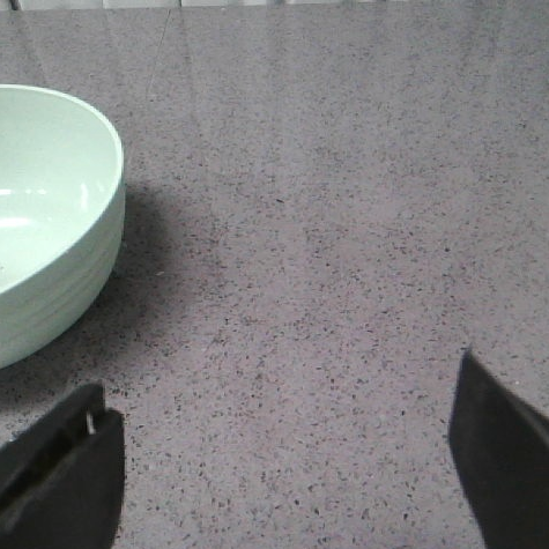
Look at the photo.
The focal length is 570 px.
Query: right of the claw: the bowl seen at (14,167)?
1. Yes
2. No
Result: 2. No
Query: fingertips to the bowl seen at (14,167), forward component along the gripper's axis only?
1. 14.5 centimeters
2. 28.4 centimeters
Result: 2. 28.4 centimeters
